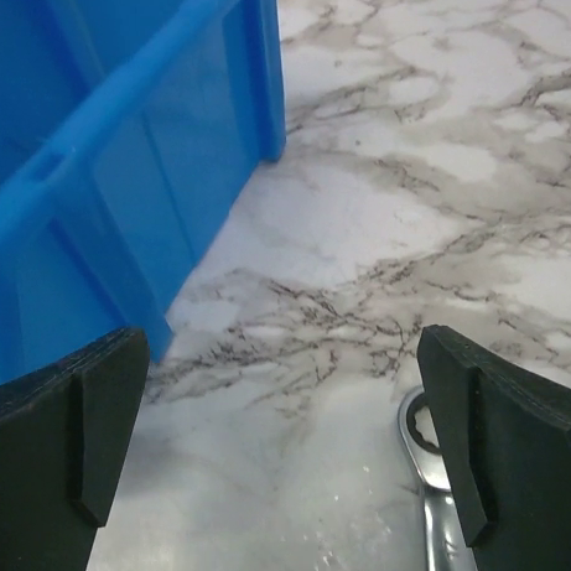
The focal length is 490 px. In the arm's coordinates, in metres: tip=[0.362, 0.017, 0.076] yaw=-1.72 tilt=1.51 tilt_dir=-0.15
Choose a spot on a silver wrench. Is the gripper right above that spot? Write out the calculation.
Silver wrench: pixel (429, 466)
Spot straight below the gripper: (295, 418)
Offset right in the picture: about 0.050 m
Offset up in the picture: about -0.023 m
Picture right, in the arm's axes = (cos(yaw), sin(yaw)) = (cos(-1.72), sin(-1.72)) = (-0.149, -0.989)
Picture up, in the arm's axes = (-sin(yaw), cos(yaw)) = (0.989, -0.149)
Move = offset right * picture right + offset up * picture up = 0.050 * (-0.149, -0.989) + (-0.023) * (0.989, -0.149) = (-0.030, -0.046) m
Goal = tip + move = (0.362, 0.017) + (-0.030, -0.046) = (0.332, -0.029) m
Distance to move = sqrt((-0.030)^2 + (-0.046)^2) = 0.055 m
Lined up (within 0.02 m)? 0.055 >= 0.02, so no
